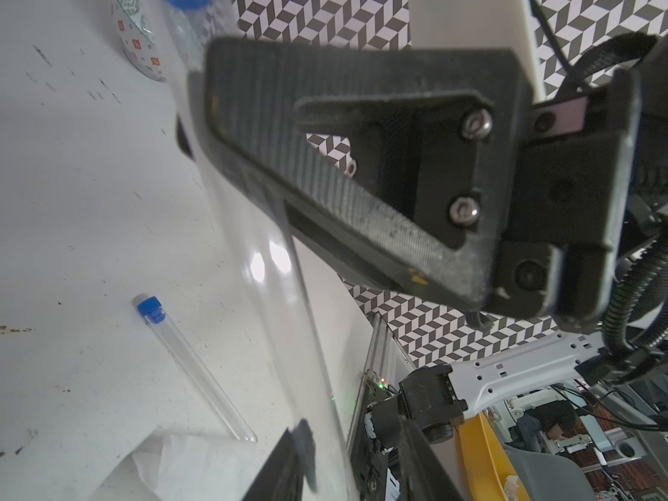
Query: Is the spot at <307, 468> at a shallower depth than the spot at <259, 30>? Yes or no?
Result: Yes.
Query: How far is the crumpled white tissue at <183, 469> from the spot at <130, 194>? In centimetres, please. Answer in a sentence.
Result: It comes to 25 cm.
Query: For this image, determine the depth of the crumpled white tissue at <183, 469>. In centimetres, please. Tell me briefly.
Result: Roughly 21 cm from the viewpoint.
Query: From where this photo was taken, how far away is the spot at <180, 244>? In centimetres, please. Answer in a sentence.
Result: That's 32 cm.
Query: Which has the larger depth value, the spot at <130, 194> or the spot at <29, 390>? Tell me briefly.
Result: The spot at <130, 194>.
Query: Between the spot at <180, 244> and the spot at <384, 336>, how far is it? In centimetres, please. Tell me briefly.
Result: ~51 cm
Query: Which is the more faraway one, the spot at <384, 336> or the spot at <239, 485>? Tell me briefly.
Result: The spot at <384, 336>, by depth.
